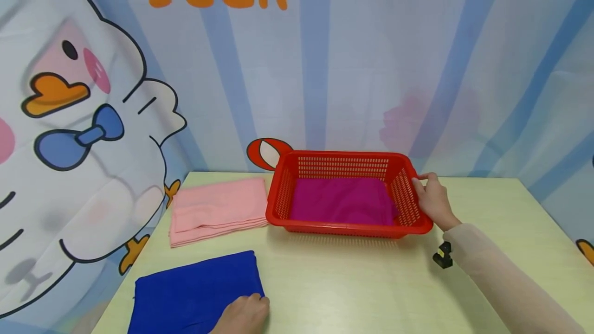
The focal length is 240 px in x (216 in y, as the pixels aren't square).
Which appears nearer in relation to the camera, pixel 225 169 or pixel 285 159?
pixel 285 159

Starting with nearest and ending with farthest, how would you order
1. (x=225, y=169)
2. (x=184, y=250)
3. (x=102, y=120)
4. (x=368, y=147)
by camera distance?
(x=102, y=120) → (x=184, y=250) → (x=368, y=147) → (x=225, y=169)

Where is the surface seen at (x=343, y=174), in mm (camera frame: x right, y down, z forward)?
(132, 23, 689)

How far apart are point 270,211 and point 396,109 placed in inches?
15.60

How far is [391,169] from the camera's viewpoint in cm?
66.7

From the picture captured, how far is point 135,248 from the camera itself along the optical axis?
55.6cm

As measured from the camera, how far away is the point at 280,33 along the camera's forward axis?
0.46 meters

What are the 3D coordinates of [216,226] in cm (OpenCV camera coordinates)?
(-20.3, 16.4, 59.8)

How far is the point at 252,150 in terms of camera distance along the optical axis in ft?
2.27

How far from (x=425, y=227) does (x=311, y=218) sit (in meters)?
0.25

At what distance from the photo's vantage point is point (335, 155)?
0.69m

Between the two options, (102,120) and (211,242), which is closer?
(102,120)

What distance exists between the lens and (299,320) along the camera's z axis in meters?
0.46

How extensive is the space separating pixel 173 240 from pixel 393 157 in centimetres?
61.0

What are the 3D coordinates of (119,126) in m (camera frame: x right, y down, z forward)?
(-0.350, -0.088, 0.470)

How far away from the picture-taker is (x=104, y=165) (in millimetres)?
455

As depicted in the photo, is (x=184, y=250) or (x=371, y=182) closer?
(x=184, y=250)

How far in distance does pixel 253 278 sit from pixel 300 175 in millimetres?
318

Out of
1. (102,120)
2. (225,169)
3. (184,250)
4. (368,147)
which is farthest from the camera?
(225,169)

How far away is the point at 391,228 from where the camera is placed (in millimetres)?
500

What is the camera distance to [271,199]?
55.1 centimetres

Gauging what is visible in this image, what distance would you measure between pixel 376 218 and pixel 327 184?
0.15m

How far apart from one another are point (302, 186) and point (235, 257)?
0.26 metres
